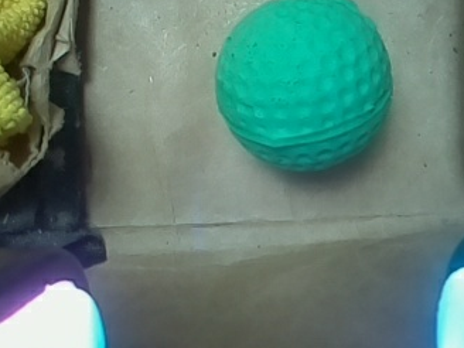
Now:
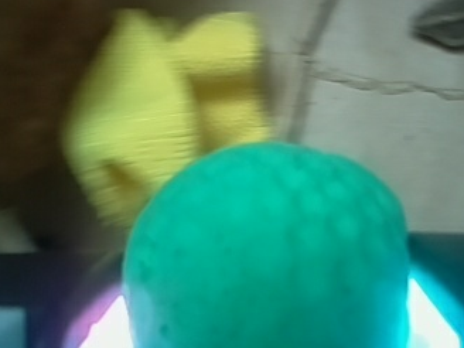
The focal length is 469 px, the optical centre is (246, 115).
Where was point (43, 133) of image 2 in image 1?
out of view
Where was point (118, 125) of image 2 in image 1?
out of view
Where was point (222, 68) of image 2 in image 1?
out of view
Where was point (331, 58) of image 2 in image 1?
out of view
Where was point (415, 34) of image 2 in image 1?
out of view
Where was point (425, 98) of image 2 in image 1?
out of view
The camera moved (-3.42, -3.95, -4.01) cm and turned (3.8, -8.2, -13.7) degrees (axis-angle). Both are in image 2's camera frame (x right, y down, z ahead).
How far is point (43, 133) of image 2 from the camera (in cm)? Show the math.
Same point in image 1: out of view, so can't triangulate
Depth ≈ 17.5 cm
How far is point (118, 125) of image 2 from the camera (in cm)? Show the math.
Same point in image 1: out of view, so can't triangulate
Depth ≈ 12.6 cm
